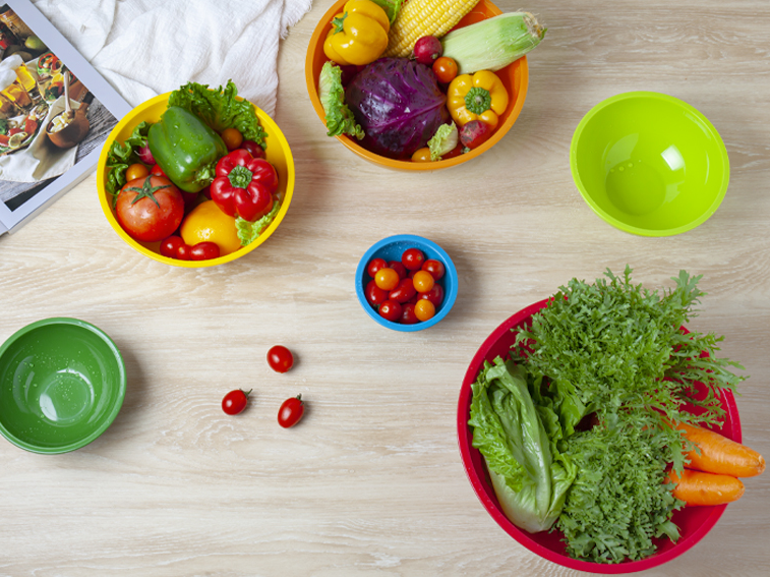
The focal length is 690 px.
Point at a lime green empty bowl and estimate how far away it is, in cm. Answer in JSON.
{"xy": [649, 163], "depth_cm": 72.9}
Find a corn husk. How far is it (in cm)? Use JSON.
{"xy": [492, 42], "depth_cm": 67.2}
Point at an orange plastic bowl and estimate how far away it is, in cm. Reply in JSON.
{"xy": [474, 15], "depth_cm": 71.5}
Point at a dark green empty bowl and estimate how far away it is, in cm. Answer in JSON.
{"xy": [55, 386], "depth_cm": 69.1}
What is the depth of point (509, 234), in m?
0.724
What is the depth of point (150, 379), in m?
0.698
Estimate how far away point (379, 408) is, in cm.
69.3
